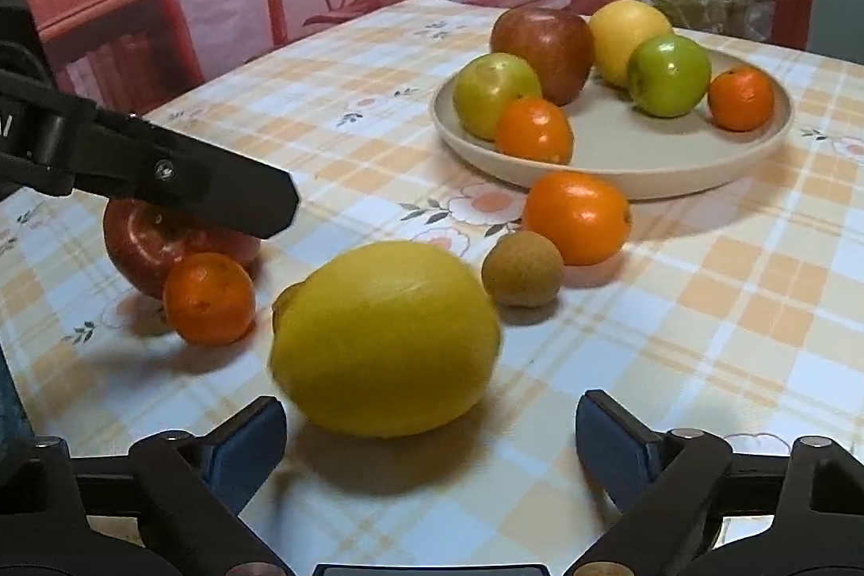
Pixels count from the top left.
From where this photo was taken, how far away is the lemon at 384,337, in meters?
0.129 m
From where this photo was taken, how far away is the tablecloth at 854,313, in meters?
0.173 m
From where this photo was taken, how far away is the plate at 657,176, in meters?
0.221 m
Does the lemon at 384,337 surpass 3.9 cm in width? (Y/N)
Y
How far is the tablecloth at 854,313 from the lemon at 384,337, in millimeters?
169 mm
